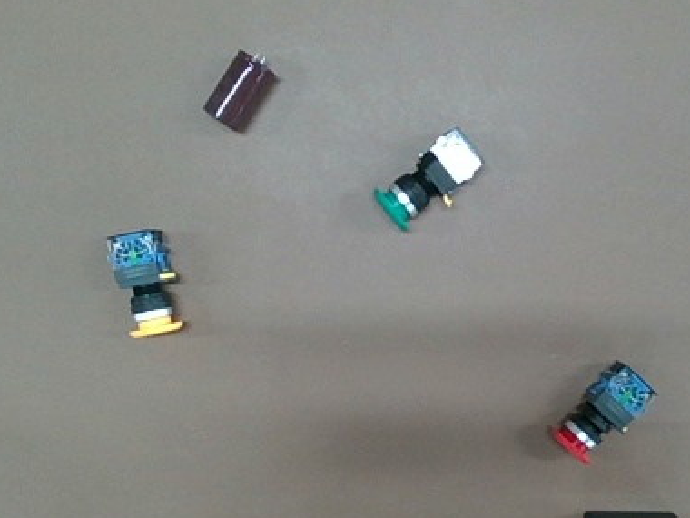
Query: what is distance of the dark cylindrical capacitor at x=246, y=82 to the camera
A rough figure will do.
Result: 0.50 m
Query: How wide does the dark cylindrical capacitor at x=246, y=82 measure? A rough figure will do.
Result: 0.03 m
